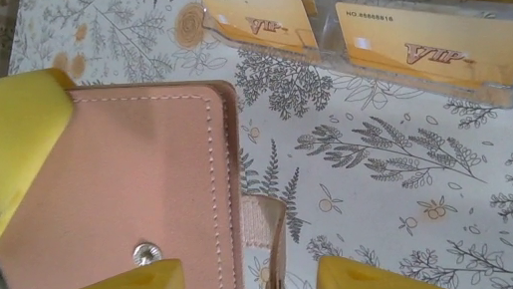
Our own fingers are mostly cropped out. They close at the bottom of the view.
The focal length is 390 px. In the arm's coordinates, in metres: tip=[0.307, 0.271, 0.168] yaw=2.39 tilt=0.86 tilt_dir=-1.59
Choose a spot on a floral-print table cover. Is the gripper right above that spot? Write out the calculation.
Floral-print table cover: pixel (427, 187)
Where the gripper would land: (417, 225)
Gap right in the picture ≈ 0.007 m
Gap up in the picture ≈ 0.020 m
Picture right, in the arm's axes = (cos(yaw), sin(yaw)) = (cos(2.39), sin(2.39)) = (-0.731, 0.683)
Picture up, in the arm's axes = (-sin(yaw), cos(yaw)) = (-0.683, -0.731)
Move = gap right × picture right + gap up × picture up = 0.007 × (-0.731, 0.683) + 0.020 × (-0.683, -0.731) = (-0.019, -0.010) m
New position = tip + move = (0.307, 0.271) + (-0.019, -0.010) = (0.288, 0.261) m
Distance to move = √((-0.019)² + (-0.010)²) = 0.021 m
Lined up (within 0.02 m)? 0.021 ≥ 0.02, so no
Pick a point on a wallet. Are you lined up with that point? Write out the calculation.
Wallet: pixel (135, 185)
Where the gripper would land: (417, 225)
Gap right in the picture ≈ -0.036 m
Gap up in the picture ≈ 0.022 m
Picture right, in the arm's axes = (cos(yaw), sin(yaw)) = (cos(2.39), sin(2.39)) = (-0.731, 0.683)
Picture up, in the arm's axes = (-sin(yaw), cos(yaw)) = (-0.683, -0.731)
Move = gap right × picture right + gap up × picture up = -0.036 × (-0.731, 0.683) + 0.022 × (-0.683, -0.731) = (0.011, -0.041) m
New position = tip + move = (0.307, 0.271) + (0.011, -0.041) = (0.318, 0.230) m
Distance to move = √(0.011² + (-0.041)²) = 0.042 m
Lined up (within 0.02 m)? 0.042 ≥ 0.02, so no
